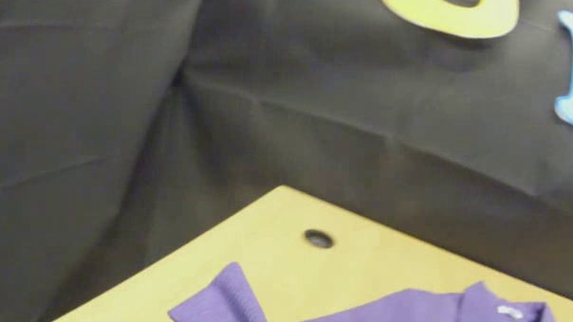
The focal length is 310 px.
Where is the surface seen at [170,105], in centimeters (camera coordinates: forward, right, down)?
(94.5, -38.0, -21.9)

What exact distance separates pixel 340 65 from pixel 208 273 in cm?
57.4

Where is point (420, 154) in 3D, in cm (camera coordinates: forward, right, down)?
(60.6, 28.7, -2.2)

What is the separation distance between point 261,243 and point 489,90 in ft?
1.864

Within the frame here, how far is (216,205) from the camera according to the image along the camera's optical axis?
932 mm

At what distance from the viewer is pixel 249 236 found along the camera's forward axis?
1.513 ft

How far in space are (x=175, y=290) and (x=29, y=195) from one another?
1.787ft

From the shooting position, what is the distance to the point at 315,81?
2.332 feet

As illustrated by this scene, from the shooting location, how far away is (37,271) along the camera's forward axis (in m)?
0.564

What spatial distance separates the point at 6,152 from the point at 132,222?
54.5 centimetres

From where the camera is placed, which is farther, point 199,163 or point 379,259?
point 199,163

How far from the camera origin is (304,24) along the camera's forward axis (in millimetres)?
702

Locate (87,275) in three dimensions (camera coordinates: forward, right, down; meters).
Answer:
(0.748, -0.632, 0.396)

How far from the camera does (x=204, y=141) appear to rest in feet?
3.002

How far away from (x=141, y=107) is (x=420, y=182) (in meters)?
0.778

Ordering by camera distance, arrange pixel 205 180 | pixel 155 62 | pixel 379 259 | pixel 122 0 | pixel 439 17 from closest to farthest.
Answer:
pixel 379 259 < pixel 439 17 < pixel 122 0 < pixel 155 62 < pixel 205 180

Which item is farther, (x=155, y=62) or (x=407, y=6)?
(x=155, y=62)

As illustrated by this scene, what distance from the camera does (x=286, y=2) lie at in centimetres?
71.7

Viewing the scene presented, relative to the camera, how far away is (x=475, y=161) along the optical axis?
0.544 meters

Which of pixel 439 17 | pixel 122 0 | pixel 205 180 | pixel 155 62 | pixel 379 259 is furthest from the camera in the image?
pixel 205 180

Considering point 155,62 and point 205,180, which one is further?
point 205,180

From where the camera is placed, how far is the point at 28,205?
535 millimetres

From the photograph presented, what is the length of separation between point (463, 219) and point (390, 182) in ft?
0.627
